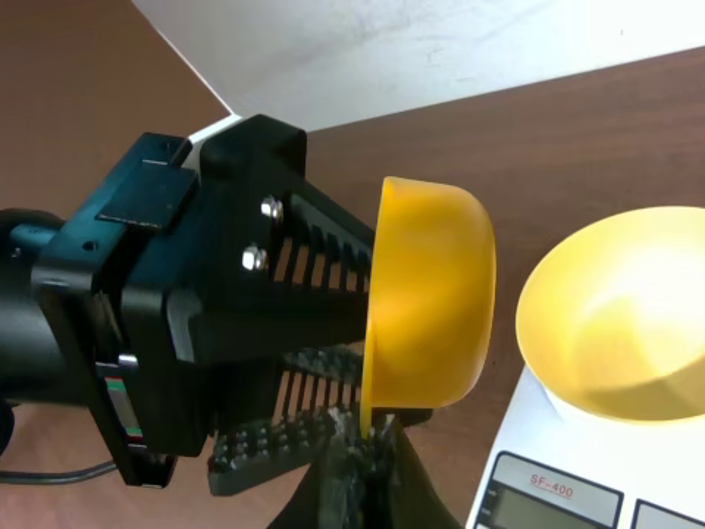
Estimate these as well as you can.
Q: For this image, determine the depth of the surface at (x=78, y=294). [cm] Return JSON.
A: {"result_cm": 10.0}
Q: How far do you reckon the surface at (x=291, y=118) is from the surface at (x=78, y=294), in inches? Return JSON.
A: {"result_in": 31.8}
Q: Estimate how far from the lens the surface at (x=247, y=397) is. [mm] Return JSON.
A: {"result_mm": 162}
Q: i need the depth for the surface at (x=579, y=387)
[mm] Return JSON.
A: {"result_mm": 247}
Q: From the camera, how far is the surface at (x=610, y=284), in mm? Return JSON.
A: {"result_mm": 270}
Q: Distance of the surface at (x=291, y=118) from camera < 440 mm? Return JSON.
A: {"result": false}
